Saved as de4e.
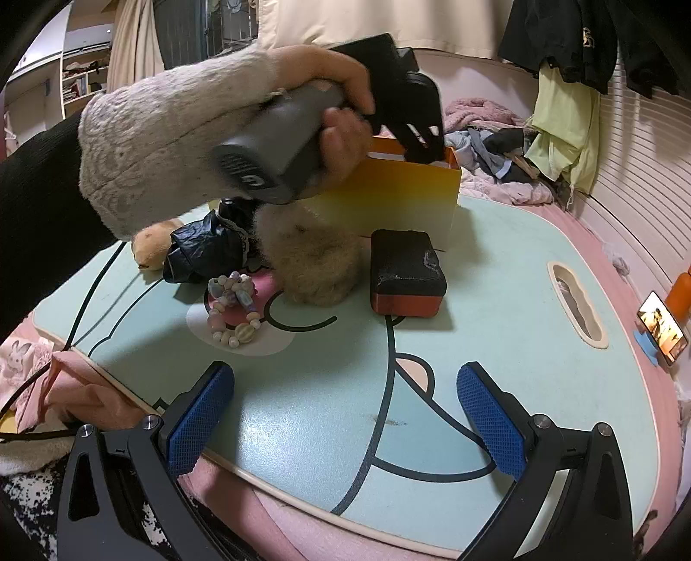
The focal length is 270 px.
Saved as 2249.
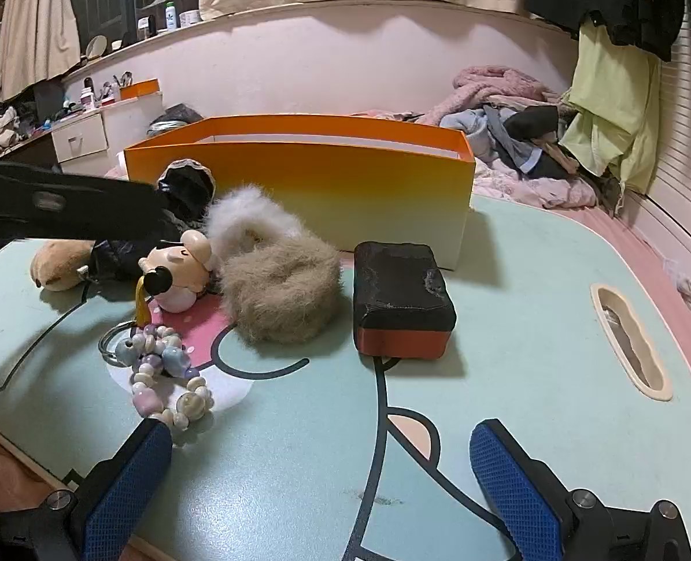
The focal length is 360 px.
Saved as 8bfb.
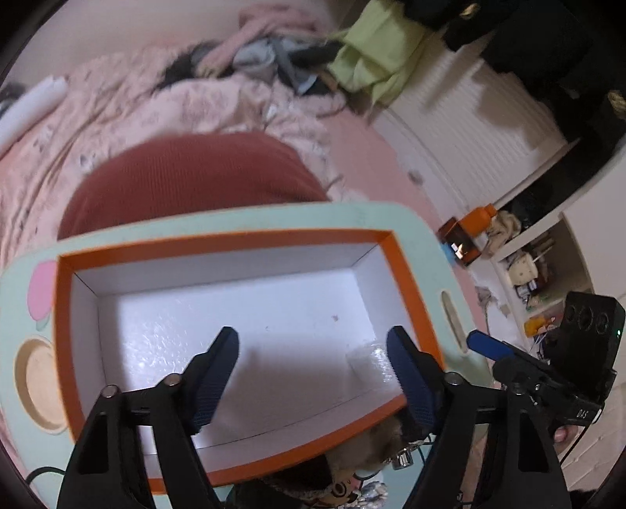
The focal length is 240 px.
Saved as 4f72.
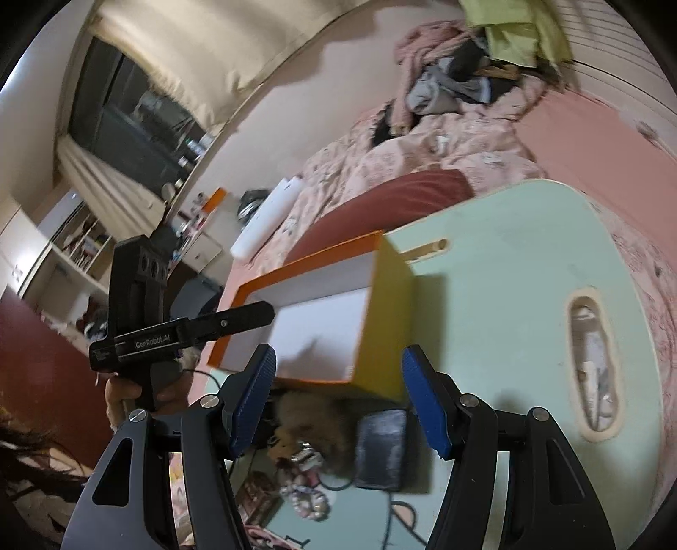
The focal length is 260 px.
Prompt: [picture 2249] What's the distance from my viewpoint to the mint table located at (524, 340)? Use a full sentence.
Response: Seen from the camera, the mint table located at (524, 340) lies at a depth of 6.2 inches.

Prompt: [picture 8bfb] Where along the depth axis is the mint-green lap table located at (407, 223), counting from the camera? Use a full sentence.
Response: The depth of the mint-green lap table located at (407, 223) is 13.4 inches.

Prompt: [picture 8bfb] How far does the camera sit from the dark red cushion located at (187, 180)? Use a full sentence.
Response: The dark red cushion located at (187, 180) has a depth from the camera of 7.9 inches.

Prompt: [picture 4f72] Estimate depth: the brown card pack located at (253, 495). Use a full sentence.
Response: The camera is separated from the brown card pack located at (253, 495) by 7.5 inches.

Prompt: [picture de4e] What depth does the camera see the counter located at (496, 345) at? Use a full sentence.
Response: The distance from the camera to the counter located at (496, 345) is 5.0 inches.

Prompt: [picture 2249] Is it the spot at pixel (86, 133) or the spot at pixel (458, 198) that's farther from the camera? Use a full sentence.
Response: Measured from the camera, the farther of the spot at pixel (86, 133) and the spot at pixel (458, 198) is the spot at pixel (86, 133).

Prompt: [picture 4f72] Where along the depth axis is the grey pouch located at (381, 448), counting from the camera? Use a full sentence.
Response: Seen from the camera, the grey pouch located at (381, 448) lies at a depth of 5.8 inches.

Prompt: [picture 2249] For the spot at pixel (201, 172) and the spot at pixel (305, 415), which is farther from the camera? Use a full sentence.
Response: Between the spot at pixel (305, 415) and the spot at pixel (201, 172), the one that lies farther from the camera is the spot at pixel (201, 172).

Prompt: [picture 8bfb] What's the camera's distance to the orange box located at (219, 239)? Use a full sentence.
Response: The distance between the camera and the orange box located at (219, 239) comes out to 5.3 inches.

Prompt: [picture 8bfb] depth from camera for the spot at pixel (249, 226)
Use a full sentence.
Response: The camera is separated from the spot at pixel (249, 226) by 8.6 inches.

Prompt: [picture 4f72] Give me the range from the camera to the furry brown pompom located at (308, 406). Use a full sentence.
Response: The estimated depth of the furry brown pompom located at (308, 406) from the camera is 7.6 inches.

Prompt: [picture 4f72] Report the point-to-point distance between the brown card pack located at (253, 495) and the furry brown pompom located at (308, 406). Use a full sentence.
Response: In the real scene, the brown card pack located at (253, 495) and the furry brown pompom located at (308, 406) are separated by 5.2 inches, point to point.

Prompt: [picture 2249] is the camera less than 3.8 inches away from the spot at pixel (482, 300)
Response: No.

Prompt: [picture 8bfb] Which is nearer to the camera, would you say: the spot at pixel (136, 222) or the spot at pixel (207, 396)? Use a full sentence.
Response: Of the spot at pixel (136, 222) and the spot at pixel (207, 396), the shallower in depth is the spot at pixel (207, 396).

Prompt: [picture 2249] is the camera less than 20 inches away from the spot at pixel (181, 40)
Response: No.

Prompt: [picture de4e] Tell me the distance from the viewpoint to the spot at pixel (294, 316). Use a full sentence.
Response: The spot at pixel (294, 316) lies at roughly 5.8 inches from the camera.

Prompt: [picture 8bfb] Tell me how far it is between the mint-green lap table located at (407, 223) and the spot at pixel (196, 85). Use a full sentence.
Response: The distance of the mint-green lap table located at (407, 223) from the spot at pixel (196, 85) is about 18.3 inches.

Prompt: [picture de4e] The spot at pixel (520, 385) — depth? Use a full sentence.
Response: The distance from the camera to the spot at pixel (520, 385) is 4.1 inches.

